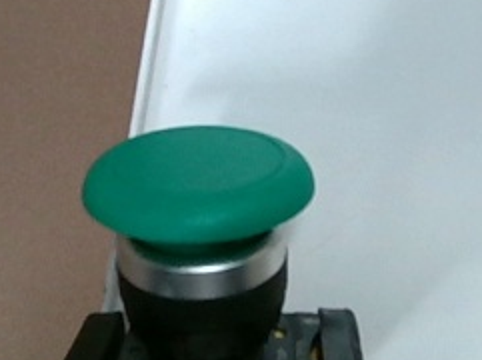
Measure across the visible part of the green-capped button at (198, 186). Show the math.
True size ≈ 3.7 cm
Endpoints: (85, 186), (313, 186)
Size in the image = 313 - 85 = 228 px
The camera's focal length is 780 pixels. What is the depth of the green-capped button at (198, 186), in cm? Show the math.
Distance = focal length × true size / size in the image = 780 × 3.7 / 228 = 12.7 cm
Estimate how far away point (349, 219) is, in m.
0.195
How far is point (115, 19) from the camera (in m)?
0.253
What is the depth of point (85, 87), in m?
0.252
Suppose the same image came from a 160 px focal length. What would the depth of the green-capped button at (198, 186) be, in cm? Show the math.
Distance = focal length × true size / size in the image = 160 × 3.7 / 228 = 2.6 cm
